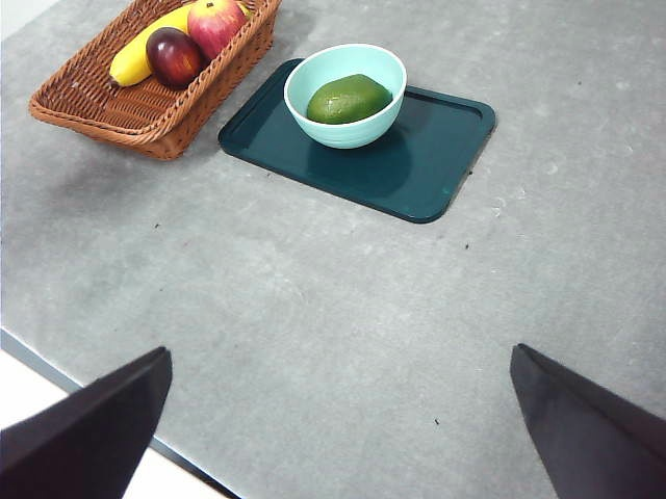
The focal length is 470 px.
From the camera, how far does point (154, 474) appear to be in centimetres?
33.7

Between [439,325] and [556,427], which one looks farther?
[439,325]

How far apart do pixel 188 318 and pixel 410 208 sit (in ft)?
0.721

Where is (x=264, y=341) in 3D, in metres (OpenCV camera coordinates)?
(-0.063, 0.077, 0.384)

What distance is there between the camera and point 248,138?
51.8 cm

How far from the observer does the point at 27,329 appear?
42.4cm

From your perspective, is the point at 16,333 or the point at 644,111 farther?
the point at 644,111

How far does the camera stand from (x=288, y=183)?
479 mm

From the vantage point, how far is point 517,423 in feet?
1.064

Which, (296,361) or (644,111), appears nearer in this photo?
(296,361)

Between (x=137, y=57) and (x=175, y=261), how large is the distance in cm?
27.4

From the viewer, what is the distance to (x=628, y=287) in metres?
0.368

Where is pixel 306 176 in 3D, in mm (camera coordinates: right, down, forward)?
(-35, -73, 472)

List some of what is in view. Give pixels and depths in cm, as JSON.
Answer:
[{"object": "dark tray", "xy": [437, 156], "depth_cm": 46.6}, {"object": "olive-green avocado", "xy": [349, 98], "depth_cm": 45.8}, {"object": "teal bowl", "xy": [344, 128], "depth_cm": 43.2}, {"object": "banana", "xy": [142, 57], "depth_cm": 55.5}]

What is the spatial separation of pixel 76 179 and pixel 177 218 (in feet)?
0.484

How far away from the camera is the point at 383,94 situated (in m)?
0.471

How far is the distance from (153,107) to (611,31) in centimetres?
53.9

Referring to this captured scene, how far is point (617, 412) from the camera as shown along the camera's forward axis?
0.086 meters
